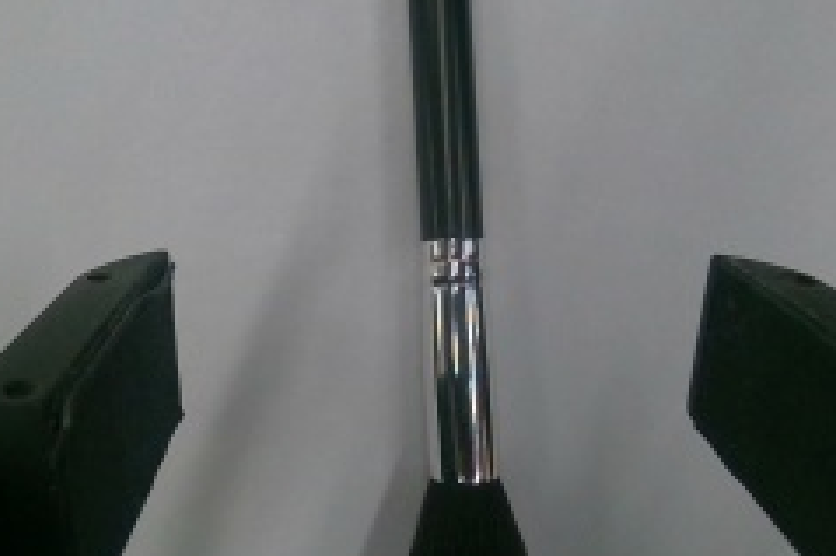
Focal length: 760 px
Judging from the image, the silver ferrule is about 0.046 m long.
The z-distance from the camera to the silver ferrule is 0.146 m.
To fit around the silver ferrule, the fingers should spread 0.011 m.
